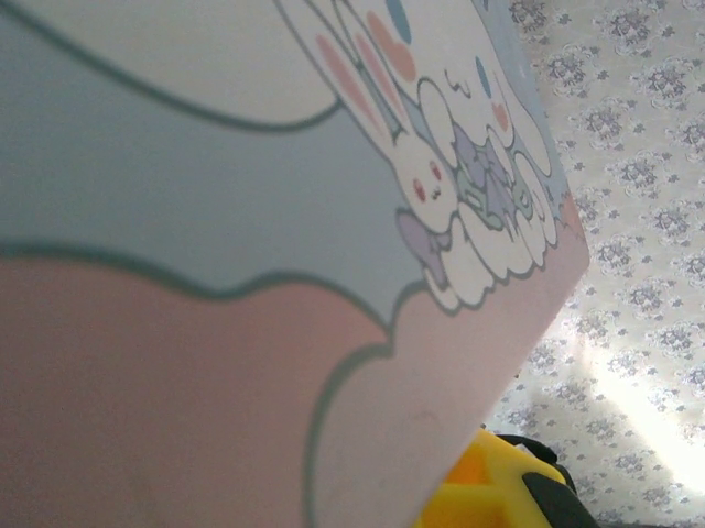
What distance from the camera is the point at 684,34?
0.534 metres

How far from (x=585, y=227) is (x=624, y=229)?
5.5 cm

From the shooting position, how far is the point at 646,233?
1.991 feet

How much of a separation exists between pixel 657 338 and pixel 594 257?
0.170 metres

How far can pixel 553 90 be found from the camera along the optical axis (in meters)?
0.559

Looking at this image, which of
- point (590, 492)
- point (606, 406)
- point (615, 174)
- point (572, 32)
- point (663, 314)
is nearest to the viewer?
point (572, 32)

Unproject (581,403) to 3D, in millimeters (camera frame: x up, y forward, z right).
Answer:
(-223, 688, 358)

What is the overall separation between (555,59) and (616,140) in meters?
0.135

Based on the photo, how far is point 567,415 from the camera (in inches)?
27.37

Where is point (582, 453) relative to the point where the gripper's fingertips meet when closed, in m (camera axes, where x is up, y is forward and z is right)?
(-0.282, 0.622, 0.374)

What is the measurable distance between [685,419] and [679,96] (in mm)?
501

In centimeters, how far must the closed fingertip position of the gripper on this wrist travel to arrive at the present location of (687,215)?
69.1

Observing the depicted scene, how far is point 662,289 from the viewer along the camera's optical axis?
2.064ft

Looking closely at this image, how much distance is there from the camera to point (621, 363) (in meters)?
0.665

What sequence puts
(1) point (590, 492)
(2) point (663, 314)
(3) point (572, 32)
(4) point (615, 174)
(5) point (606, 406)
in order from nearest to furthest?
(3) point (572, 32) < (4) point (615, 174) < (2) point (663, 314) < (5) point (606, 406) < (1) point (590, 492)

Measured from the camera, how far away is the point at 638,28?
0.534 metres

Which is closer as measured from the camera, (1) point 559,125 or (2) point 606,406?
(1) point 559,125

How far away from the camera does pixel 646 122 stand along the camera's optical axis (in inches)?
22.25

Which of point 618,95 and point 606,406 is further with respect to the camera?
point 606,406

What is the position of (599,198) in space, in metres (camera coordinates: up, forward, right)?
(0.092, 0.596, 0.336)

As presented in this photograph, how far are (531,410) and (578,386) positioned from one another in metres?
0.083

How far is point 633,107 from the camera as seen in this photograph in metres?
0.560

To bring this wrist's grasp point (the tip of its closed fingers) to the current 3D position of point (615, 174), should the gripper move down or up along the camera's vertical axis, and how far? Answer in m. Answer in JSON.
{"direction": "up", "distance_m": 0.159}

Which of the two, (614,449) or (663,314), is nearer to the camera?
(663,314)

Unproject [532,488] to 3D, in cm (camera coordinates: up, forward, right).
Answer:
(-3.0, 5.8, 2.4)

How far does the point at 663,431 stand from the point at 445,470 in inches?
32.82
